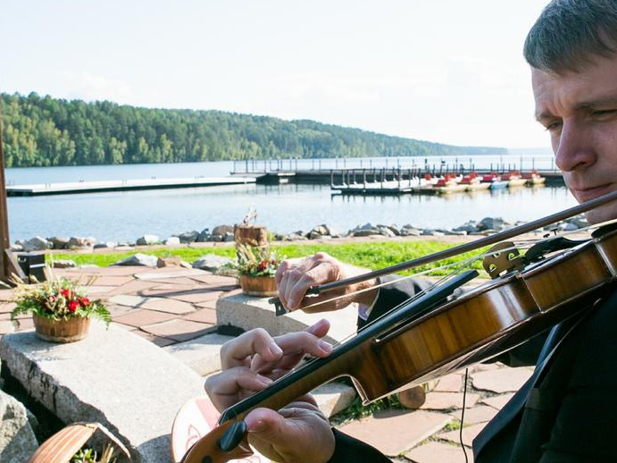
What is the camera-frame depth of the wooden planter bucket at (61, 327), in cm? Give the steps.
Edge pixels: (34, 329), (89, 330)
True size parallel to the image plane ≈ 33.8 cm
Size in the image = sqrt((89 - 34)^2 + (330 - 329)^2) = 55 px
Focal length ≈ 740 px
Distance from the camera = focal length * true size / size in the image = 740 * 33.8 / 55 = 454.8 cm
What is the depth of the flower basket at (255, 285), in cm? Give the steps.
Edge pixels: (239, 284), (276, 285)
True size parallel to the image plane ≈ 29.9 cm
Size in the image = sqrt((276 - 239)^2 + (285 - 284)^2) = 37 px
Distance from the camera = focal length * true size / size in the image = 740 * 29.9 / 37 = 598.0 cm
